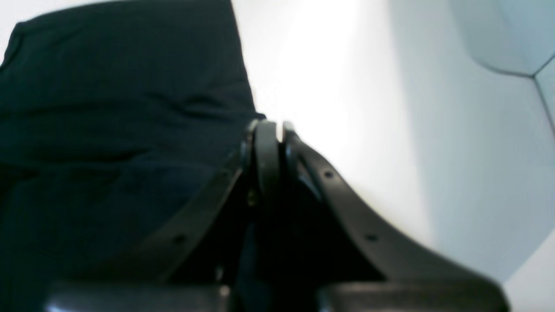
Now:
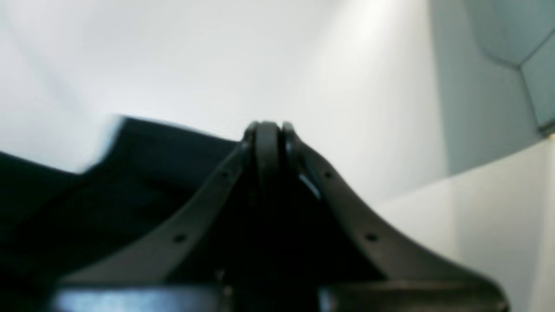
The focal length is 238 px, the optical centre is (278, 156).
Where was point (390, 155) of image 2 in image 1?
hidden
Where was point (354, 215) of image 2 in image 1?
on the gripper
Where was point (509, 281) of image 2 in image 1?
out of view
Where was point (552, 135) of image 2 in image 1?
out of view
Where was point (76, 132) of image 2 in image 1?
out of view
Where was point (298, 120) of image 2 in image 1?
hidden
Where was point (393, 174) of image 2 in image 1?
out of view
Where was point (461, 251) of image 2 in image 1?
out of view
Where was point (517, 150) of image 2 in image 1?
out of view
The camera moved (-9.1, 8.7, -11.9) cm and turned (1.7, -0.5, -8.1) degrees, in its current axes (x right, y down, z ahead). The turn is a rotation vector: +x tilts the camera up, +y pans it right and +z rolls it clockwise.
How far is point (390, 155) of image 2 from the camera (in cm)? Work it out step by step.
In image 1: hidden, so can't triangulate
Depth by eye ≈ 24.9 cm
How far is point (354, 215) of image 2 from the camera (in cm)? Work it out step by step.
In image 1: it moves with the camera, so can't triangulate
Depth by eye ≈ 6.4 cm
